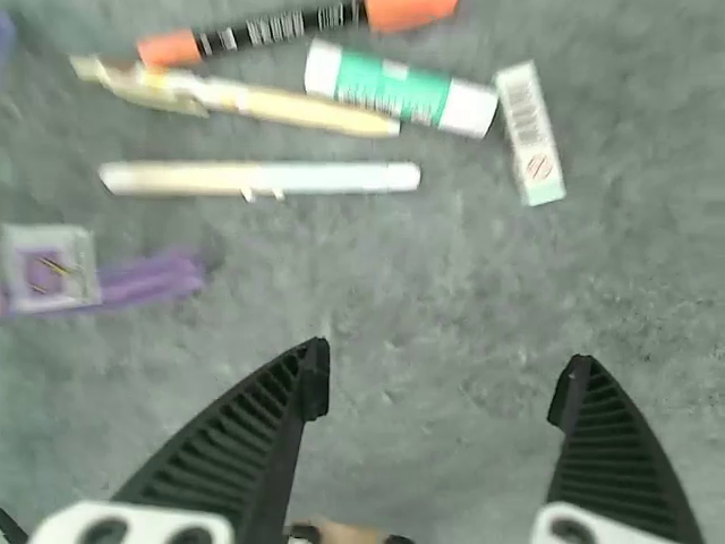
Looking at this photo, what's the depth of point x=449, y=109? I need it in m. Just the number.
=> 0.219
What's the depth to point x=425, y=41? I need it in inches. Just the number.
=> 8.9
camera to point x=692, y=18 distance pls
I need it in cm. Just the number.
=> 22.4
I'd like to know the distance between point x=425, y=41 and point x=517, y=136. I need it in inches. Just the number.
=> 2.3
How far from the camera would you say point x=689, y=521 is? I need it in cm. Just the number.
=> 7.4
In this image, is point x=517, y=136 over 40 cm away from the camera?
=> No
